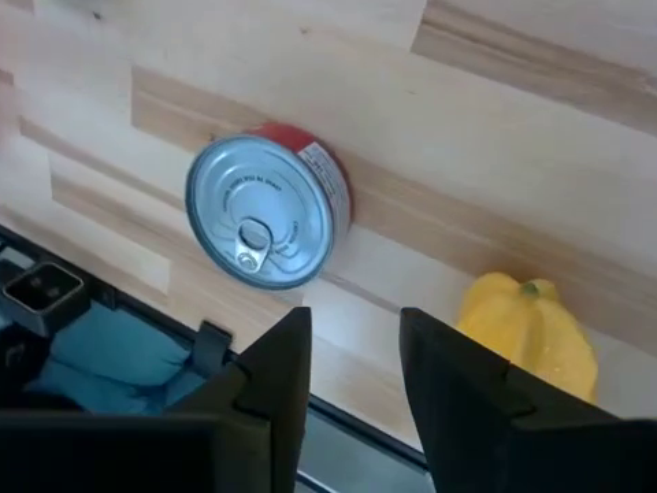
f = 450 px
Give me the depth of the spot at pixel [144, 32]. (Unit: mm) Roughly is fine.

240 mm

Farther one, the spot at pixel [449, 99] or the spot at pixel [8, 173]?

the spot at pixel [8, 173]

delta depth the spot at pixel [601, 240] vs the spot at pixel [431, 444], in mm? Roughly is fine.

115 mm

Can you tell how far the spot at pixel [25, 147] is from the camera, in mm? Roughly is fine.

318 mm

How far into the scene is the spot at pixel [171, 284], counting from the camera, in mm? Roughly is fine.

322 mm

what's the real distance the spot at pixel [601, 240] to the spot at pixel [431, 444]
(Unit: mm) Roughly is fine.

158 mm

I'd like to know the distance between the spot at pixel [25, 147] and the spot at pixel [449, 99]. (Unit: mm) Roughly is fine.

302 mm

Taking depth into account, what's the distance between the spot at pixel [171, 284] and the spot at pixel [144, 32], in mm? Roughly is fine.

167 mm

